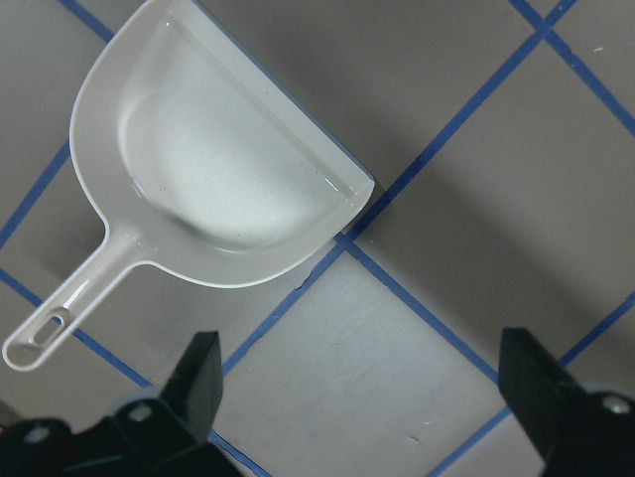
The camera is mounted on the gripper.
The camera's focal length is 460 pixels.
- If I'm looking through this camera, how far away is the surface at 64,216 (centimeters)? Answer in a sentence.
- That's 42.0 cm.
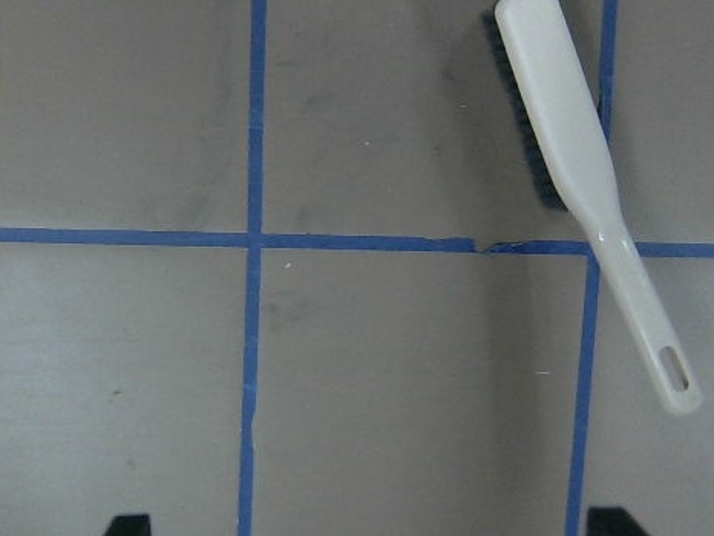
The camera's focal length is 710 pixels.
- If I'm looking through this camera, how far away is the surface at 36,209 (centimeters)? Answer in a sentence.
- That's 47.2 cm.
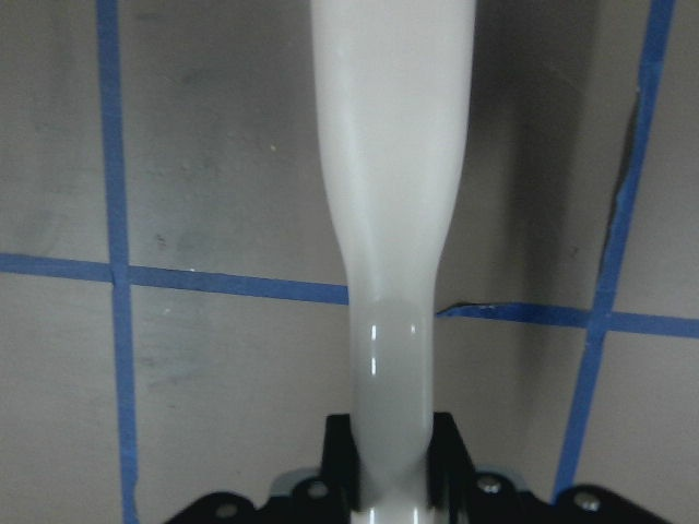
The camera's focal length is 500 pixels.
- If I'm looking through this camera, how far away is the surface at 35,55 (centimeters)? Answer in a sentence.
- That's 22.8 cm.
